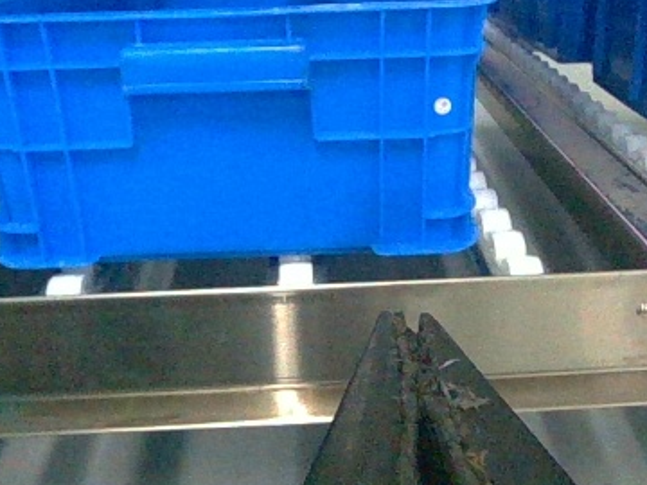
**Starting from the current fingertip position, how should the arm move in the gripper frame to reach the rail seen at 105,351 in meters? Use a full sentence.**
To land the fingertips on the rail seen at 105,351, translate the gripper 0.147 meters left, 0.232 meters down and 0.235 meters forward.

